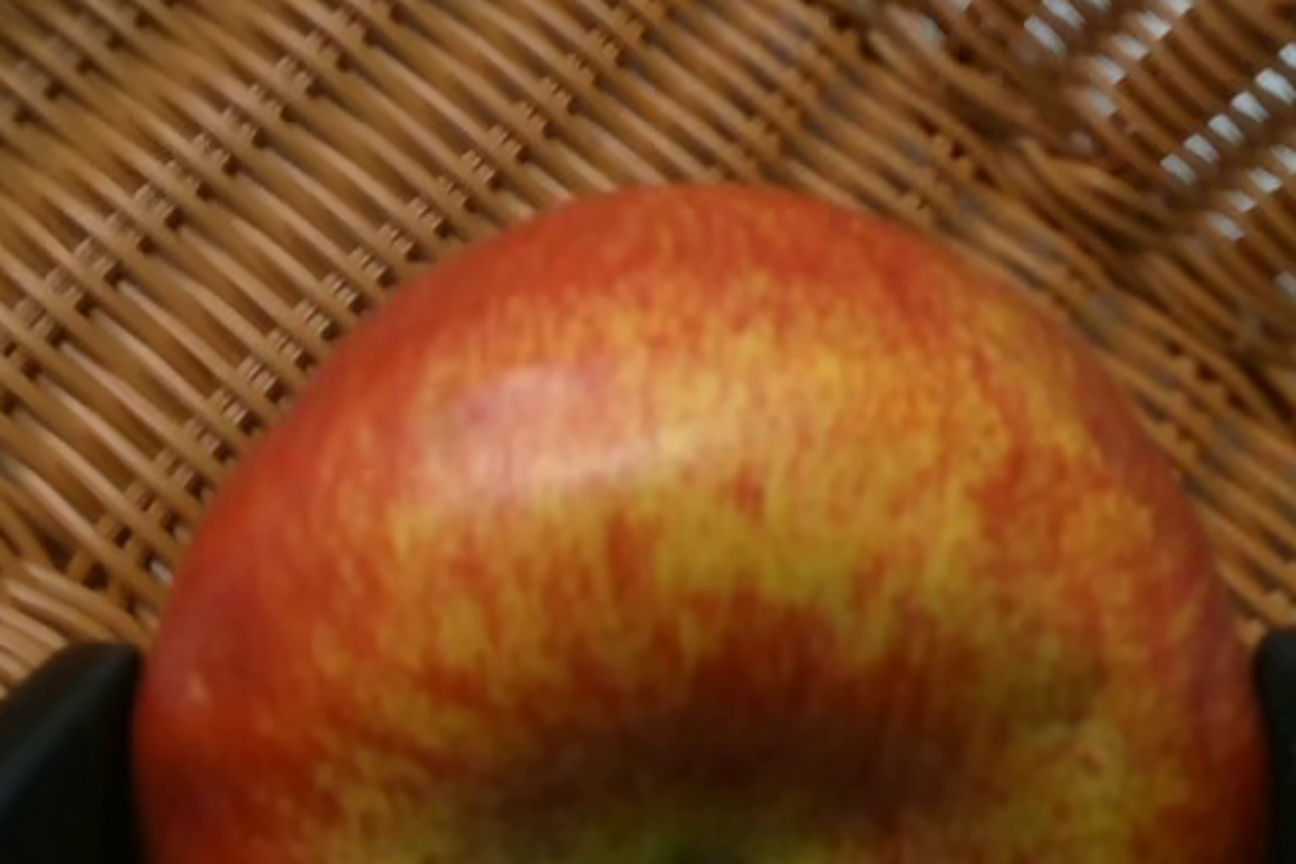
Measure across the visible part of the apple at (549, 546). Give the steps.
Real size ≈ 6.6 cm
Edge pixels: (191, 546), (1204, 546)
Apparent size = 1204 - 191 = 1013 px
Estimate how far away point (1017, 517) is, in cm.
9.8
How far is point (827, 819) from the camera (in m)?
0.101
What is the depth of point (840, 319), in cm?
10.3
